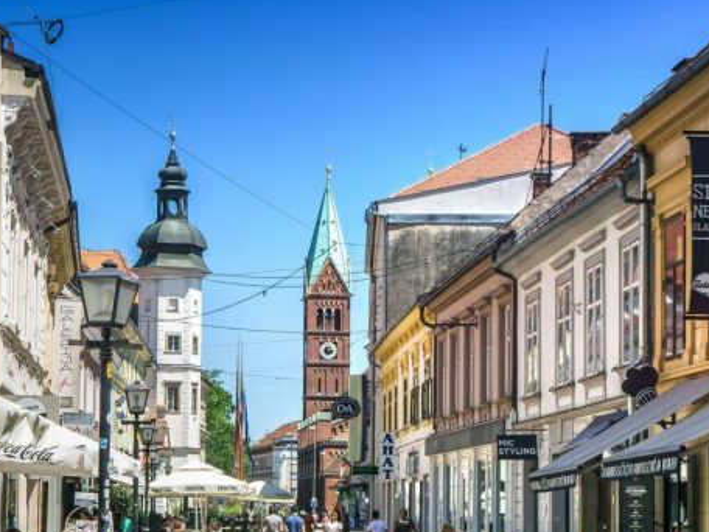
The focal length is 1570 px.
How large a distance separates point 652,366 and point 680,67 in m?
4.39

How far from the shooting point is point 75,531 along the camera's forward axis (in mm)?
36438

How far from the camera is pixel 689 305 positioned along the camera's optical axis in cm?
1895

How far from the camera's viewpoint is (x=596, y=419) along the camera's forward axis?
27.7 m

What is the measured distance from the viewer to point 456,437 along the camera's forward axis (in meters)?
40.4

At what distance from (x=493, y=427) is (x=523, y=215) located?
20.5 feet

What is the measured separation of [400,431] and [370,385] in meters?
14.7

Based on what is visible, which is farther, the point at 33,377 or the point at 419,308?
the point at 419,308

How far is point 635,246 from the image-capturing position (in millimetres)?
25699

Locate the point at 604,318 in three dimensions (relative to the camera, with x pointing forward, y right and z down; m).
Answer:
(27.67, 4.27, 0.91)

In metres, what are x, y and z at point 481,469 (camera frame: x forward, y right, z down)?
(38.74, 3.09, 4.97)

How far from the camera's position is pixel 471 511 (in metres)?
39.8

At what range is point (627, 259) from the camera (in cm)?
2623

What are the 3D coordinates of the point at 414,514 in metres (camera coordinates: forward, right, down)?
(51.21, 1.95, 8.06)

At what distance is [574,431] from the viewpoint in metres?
29.8

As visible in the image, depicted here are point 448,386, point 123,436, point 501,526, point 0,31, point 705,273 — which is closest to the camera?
point 705,273

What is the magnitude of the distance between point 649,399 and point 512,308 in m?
12.4

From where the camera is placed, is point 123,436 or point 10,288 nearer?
point 10,288

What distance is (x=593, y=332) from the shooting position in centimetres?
2853

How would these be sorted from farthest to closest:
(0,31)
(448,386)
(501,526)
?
1. (448,386)
2. (501,526)
3. (0,31)

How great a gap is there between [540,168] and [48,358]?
1583 centimetres

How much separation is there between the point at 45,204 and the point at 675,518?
20.2 metres
